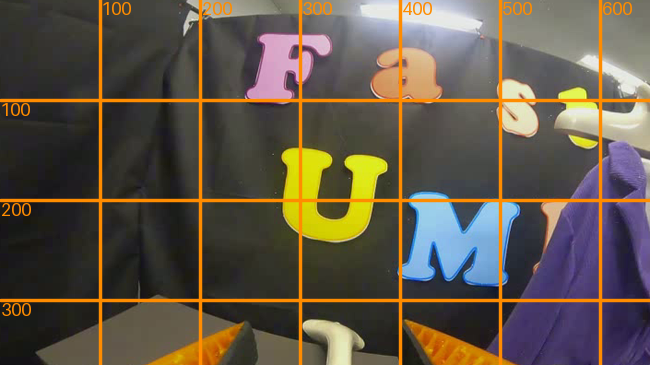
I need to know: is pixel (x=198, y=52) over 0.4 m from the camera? yes
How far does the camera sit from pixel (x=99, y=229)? About 0.708 m from the camera.
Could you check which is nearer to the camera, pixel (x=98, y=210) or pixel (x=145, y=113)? That's pixel (x=98, y=210).
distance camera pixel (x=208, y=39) It's 0.915 m away.
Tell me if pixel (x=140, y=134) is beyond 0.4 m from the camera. yes
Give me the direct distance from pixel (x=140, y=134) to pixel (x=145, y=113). Straight line: 0.078 m.
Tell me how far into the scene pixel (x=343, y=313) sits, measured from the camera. About 0.856 m from the camera.
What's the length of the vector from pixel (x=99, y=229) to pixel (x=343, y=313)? 0.811 m or so.
